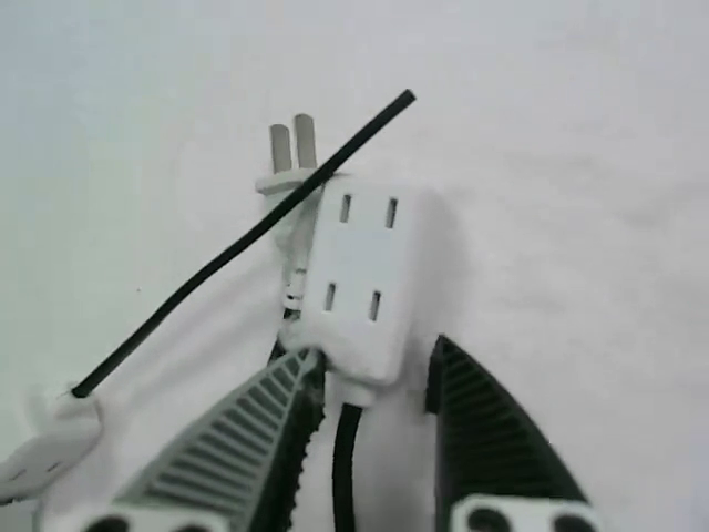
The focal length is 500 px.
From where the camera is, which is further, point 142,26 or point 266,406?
point 142,26

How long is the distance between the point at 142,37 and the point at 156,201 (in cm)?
6.4

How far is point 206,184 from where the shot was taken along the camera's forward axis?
0.594ft

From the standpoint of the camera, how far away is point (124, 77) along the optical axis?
7.65 inches

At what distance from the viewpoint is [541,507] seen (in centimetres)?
7.7

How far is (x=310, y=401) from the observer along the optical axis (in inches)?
4.64

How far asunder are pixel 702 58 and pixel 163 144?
0.17 m

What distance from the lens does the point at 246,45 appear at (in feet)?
0.59

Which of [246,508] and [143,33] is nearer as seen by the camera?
[246,508]

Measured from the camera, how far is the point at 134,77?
19.3cm

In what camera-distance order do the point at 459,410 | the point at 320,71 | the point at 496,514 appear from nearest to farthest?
the point at 496,514
the point at 459,410
the point at 320,71

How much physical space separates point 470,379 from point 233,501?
0.06 metres

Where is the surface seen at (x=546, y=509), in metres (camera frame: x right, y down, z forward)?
(0.031, 0.038, 0.076)

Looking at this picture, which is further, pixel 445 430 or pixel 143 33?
pixel 143 33

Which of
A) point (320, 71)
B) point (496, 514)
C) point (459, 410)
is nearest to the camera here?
point (496, 514)

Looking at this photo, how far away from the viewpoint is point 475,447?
0.309 ft

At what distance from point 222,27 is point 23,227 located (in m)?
0.11

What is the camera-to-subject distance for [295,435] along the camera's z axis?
0.339 ft

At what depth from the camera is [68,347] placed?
19.3 centimetres

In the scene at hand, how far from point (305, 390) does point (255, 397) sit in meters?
0.01

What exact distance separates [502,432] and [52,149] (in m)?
0.20

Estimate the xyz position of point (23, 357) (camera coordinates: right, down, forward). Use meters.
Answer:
(-0.124, 0.038, 0.197)

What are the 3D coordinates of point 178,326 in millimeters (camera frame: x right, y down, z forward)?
(-59, 24, 180)
